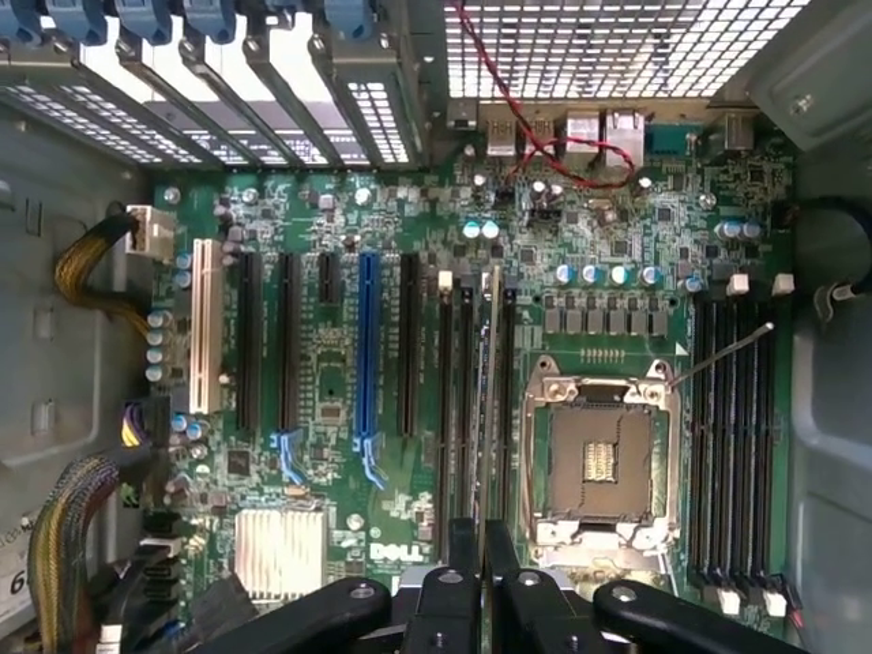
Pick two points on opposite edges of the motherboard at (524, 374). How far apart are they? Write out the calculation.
True size ≈ 31.9 cm
Endpoints: (149, 366), (789, 380)
Size in pixels = sqrt((789 - 149)^2 + (380 - 366)^2) = 640 px
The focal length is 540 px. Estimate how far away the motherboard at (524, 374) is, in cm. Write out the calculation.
Distance = focal length * true size / size in pixels = 540 * 31.9 / 640 = 26.9 cm
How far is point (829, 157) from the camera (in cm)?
23.4
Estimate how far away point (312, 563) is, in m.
0.266
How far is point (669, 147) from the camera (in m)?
0.259
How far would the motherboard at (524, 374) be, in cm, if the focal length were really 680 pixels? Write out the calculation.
Distance = focal length * true size / size in pixels = 680 * 31.9 / 640 = 33.9 cm
